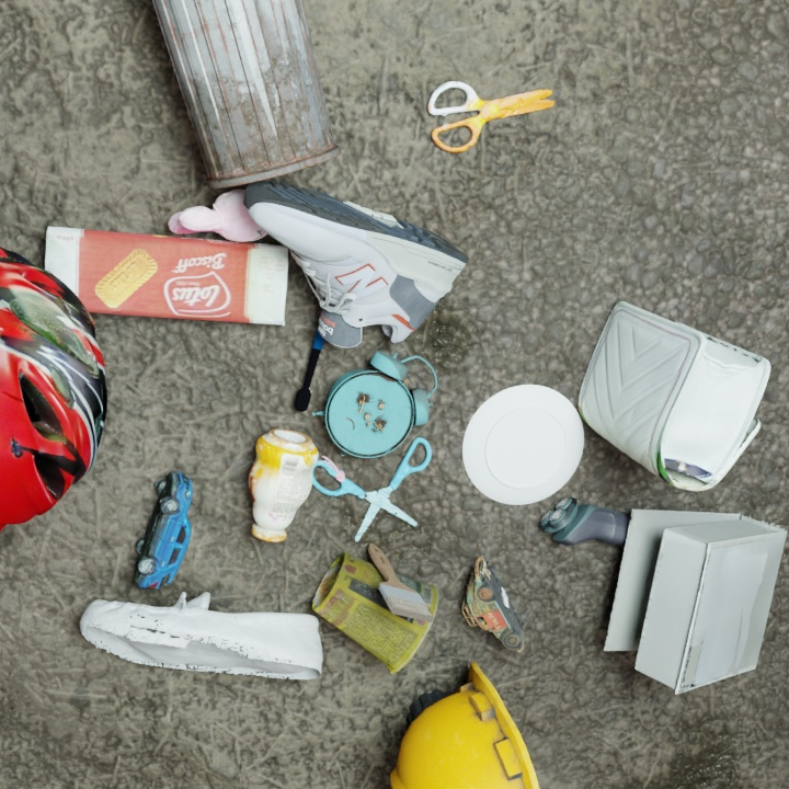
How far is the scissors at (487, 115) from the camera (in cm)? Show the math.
Opposite edges: (428, 104), (554, 104)
Real size parallel to the image plane ~ 12.2 cm
Size in the image = 554 - 428 = 126 px
Focal length ~ 1010 px
Depth = focal length * real size / size in the image = 1010 * 12.2 / 126 = 97.8 cm
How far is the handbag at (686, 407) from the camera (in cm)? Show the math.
Opposite edges: (586, 367), (755, 436)
Real size parallel to the image plane ~ 17.7 cm
Size in the image = sqrt((755 - 586)**2 + (436 - 367)**2) = 183 px
Depth = focal length * real size / size in the image = 1010 * 17.7 / 183 = 97.7 cm
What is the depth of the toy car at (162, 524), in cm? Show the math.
Opposite edges: (183, 473), (144, 589)
Real size parallel to the image plane ~ 12.1 cm
Size in the image = sqrt((183 - 144)**2 + (589 - 473)**2) = 122 px
Depth = focal length * real size / size in the image = 1010 * 12.1 / 122 = 100.2 cm
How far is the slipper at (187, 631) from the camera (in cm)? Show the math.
Opposite edges: (80, 621), (321, 644)
Real size parallel to the image plane ~ 24.8 cm
Size in the image = sqrt((321 - 80)**2 + (644 - 621)**2) = 242 px
Depth = focal length * real size / size in the image = 1010 * 24.8 / 242 = 103.5 cm
